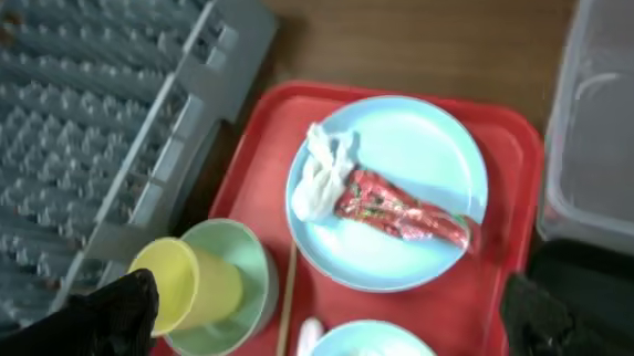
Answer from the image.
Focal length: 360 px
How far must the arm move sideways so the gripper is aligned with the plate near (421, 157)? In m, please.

Right: 0.086 m

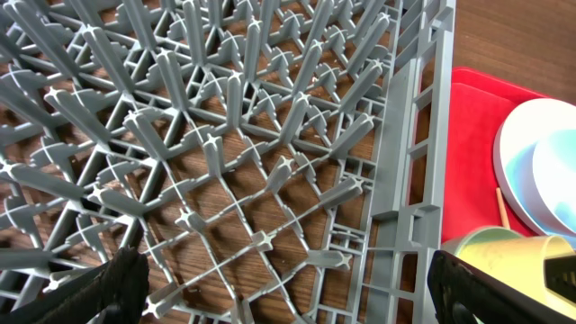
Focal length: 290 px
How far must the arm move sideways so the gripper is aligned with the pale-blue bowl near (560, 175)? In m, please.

Right: 0.327 m

